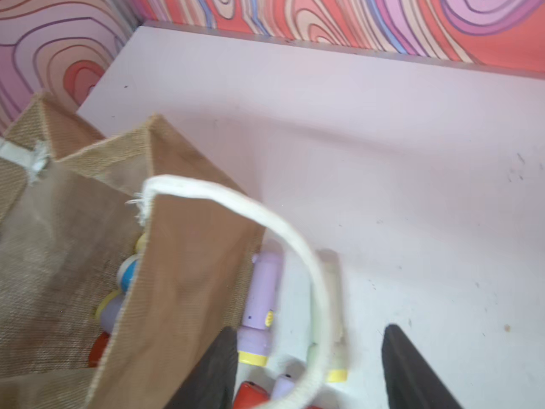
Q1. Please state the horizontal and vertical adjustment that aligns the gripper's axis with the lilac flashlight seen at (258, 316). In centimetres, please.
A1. 6.4cm to the left, then 20.0cm down.

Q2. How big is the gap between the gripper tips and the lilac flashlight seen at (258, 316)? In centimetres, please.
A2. 27.2cm.

